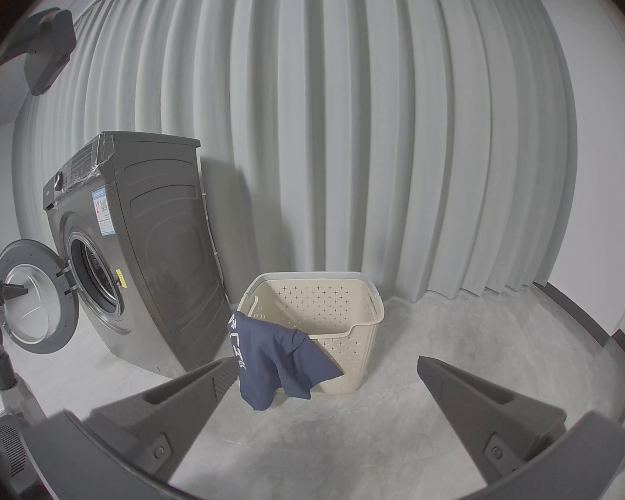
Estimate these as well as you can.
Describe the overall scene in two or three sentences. A grey front-loading washing machine stands on the left with its round door open, in front of a pale pleated curtain. A beige basket sits on the light floor with a dark blue garment hanging over its edge. Two dark gripper jaws reach in from the bottom of the view.
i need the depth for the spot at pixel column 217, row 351 73 cm
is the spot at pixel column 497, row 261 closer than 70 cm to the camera nope
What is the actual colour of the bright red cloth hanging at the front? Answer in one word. Blue
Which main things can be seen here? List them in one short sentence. There is a washing machine, a beige basket, a dark blue garment, a pale curtain and two gripper jaws.
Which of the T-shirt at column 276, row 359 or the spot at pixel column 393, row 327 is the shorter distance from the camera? the T-shirt at column 276, row 359
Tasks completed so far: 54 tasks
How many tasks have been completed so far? 54 tasks
